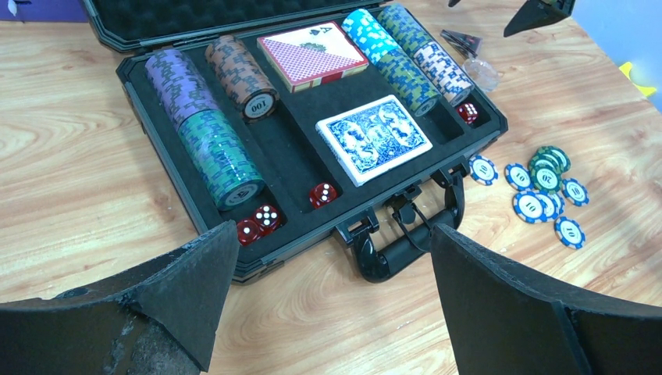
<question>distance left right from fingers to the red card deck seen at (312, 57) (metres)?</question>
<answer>For the red card deck seen at (312, 57): 0.023 m left.</answer>
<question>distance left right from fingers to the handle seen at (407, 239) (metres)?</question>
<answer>For the handle seen at (407, 239): 0.064 m right.</answer>
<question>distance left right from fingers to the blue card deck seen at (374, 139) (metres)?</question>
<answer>For the blue card deck seen at (374, 139): 0.034 m right.</answer>
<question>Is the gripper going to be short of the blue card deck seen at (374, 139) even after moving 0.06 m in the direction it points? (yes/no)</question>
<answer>Yes.</answer>
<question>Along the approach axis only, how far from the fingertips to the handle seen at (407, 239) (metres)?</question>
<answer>0.076 m along the approach axis.</answer>
